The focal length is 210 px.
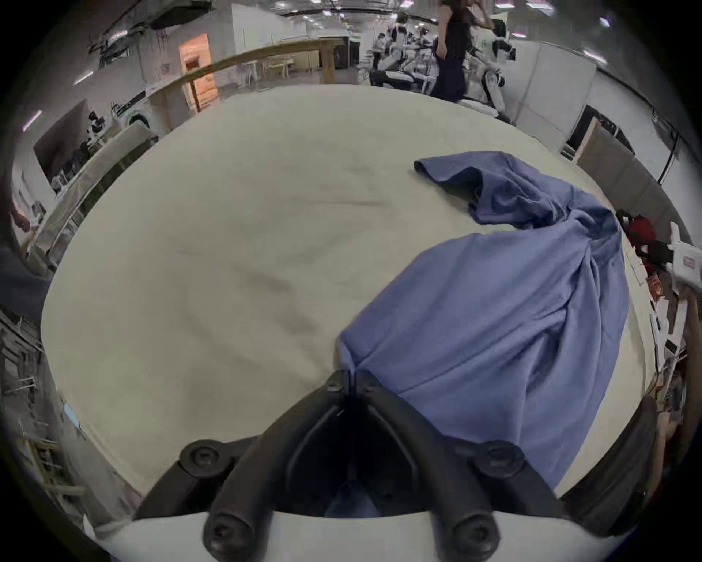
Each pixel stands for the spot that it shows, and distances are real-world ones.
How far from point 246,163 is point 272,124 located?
182 mm

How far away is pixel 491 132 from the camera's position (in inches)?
15.71

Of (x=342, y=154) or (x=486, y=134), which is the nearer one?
(x=342, y=154)

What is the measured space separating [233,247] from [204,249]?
0.032 m

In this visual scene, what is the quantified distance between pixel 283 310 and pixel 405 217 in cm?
13.1

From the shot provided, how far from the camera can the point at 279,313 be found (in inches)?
5.17

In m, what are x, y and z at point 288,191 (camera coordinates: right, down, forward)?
(-0.063, -0.090, 0.190)

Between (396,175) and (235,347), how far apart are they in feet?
0.741

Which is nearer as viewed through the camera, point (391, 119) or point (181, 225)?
point (181, 225)

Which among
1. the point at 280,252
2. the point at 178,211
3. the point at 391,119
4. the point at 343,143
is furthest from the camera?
the point at 391,119

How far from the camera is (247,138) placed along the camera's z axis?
0.930 ft

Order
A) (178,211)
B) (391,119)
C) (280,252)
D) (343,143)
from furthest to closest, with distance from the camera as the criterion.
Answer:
(391,119)
(343,143)
(178,211)
(280,252)

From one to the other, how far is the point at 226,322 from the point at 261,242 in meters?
0.069

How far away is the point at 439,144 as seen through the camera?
27.9cm

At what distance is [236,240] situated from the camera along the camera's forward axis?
6.19 inches

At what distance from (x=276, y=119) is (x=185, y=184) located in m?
0.251

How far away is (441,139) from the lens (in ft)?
0.963

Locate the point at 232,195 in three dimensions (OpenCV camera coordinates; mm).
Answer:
(-129, -94, 190)

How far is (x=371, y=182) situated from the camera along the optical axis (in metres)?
0.200

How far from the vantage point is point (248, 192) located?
7.57 inches

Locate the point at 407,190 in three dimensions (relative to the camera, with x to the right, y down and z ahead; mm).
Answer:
(59, -95, 199)

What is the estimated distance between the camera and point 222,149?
0.269m

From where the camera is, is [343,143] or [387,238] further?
[343,143]
